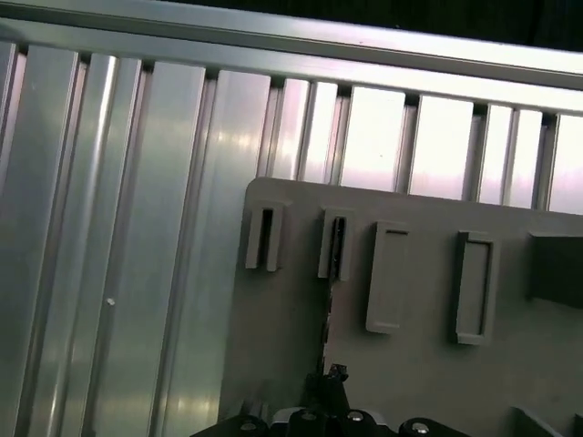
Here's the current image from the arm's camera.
Prompt: the grey holder block near 478,249, width
(1) 4.5 cm
(2) 2.1 cm
Response: 2

Prompt: wondering how long the grey holder block near 478,249 is
(1) 12.5 cm
(2) 5.9 cm
Response: 2

